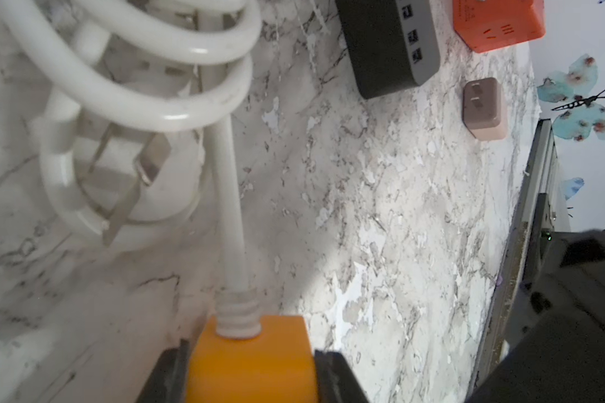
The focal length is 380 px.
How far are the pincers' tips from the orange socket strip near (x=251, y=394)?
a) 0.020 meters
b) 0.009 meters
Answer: a
